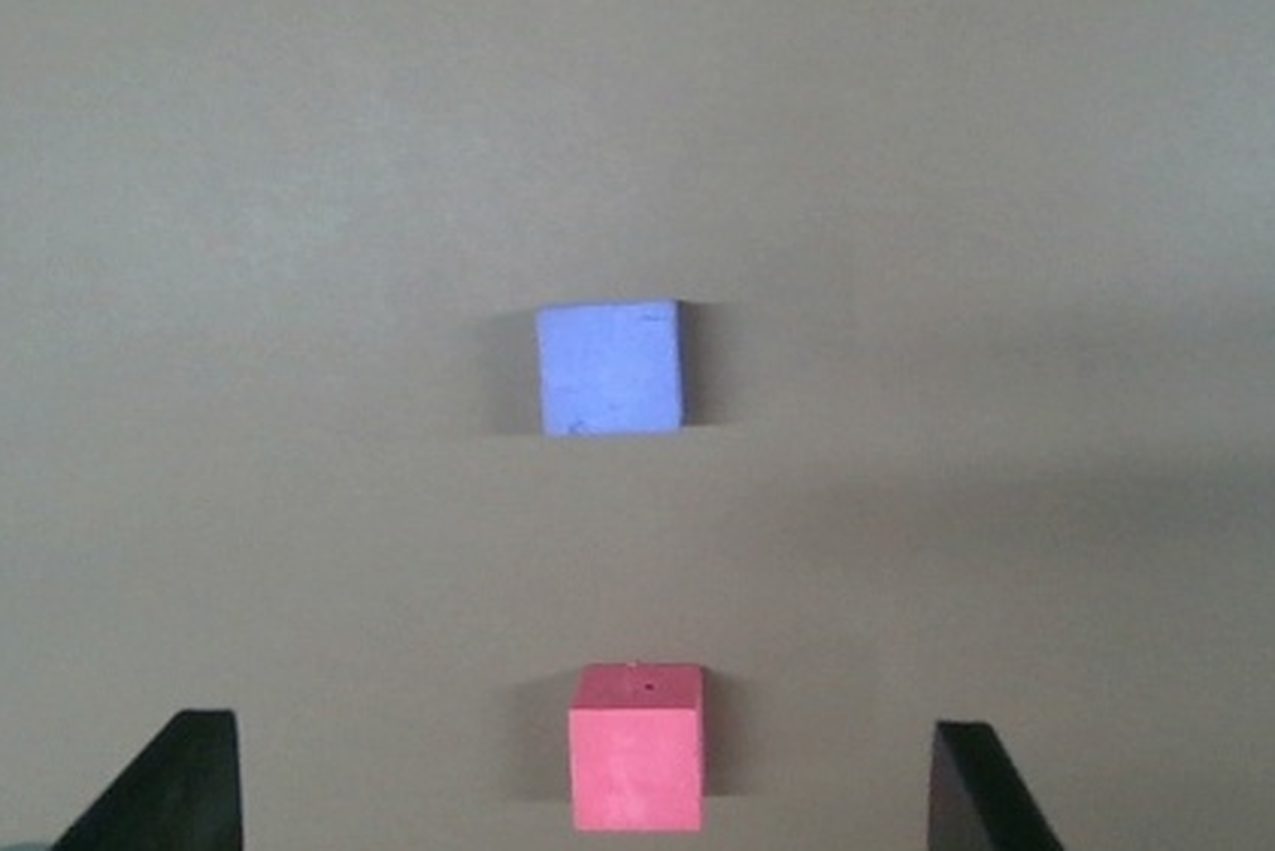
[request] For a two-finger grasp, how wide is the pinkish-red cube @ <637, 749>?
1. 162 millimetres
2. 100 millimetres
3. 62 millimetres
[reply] 3
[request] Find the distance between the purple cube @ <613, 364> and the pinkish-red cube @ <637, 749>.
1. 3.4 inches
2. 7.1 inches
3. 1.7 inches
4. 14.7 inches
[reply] 2
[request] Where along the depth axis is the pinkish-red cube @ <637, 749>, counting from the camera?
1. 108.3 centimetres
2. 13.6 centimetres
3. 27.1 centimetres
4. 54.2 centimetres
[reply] 4
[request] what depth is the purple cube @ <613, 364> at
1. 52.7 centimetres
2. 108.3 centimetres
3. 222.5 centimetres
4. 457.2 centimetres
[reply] 1
